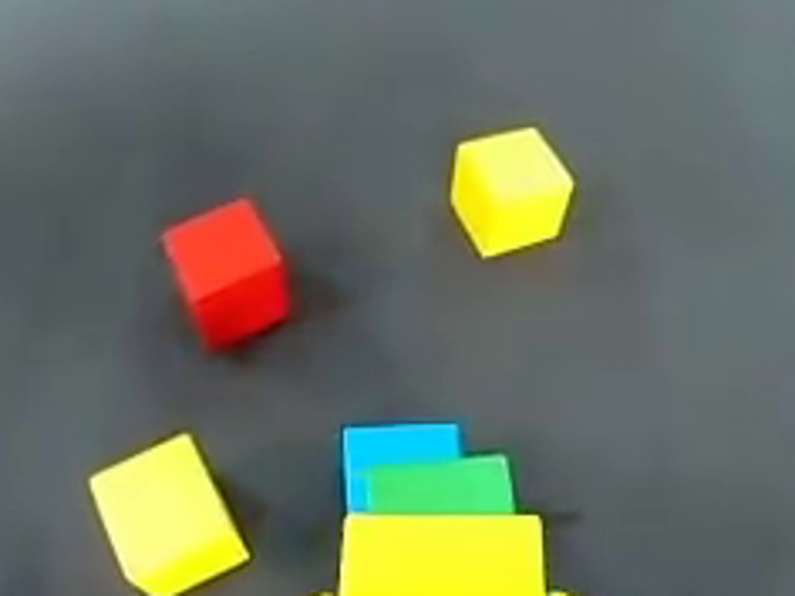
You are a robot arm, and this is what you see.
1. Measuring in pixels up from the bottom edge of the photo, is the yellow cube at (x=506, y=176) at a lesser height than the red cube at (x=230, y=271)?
no
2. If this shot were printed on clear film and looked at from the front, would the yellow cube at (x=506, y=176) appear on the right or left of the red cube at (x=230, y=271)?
right
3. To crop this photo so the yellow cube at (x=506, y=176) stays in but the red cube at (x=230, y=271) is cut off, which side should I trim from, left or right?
left
